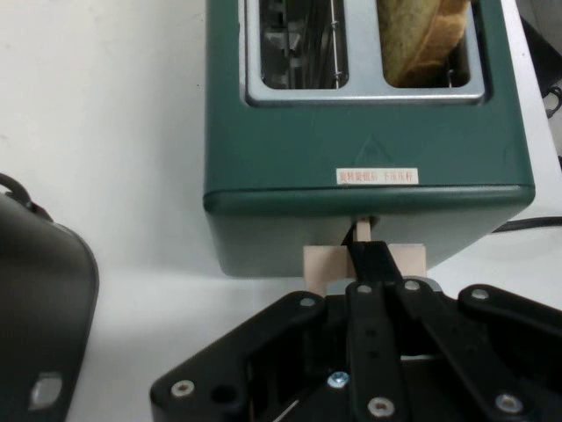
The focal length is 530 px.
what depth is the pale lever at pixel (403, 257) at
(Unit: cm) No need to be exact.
21 cm

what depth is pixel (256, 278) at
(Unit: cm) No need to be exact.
33 cm

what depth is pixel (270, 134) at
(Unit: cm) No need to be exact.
20 cm

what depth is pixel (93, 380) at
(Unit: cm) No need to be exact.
32 cm

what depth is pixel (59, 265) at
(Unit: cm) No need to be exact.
28 cm

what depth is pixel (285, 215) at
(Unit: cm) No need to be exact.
19 cm

